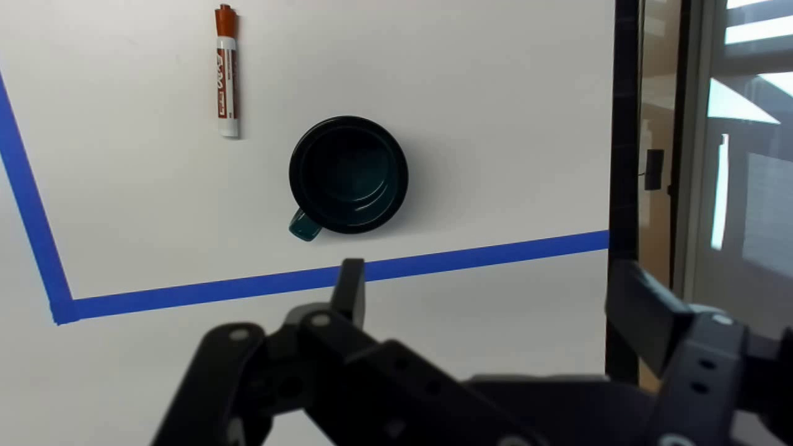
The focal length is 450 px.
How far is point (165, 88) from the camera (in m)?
0.440
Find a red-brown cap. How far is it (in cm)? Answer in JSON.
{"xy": [224, 30], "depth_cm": 42.2}
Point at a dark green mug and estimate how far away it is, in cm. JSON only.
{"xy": [348, 165], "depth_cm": 47.0}
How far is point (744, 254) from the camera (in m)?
1.163
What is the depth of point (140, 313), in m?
0.501
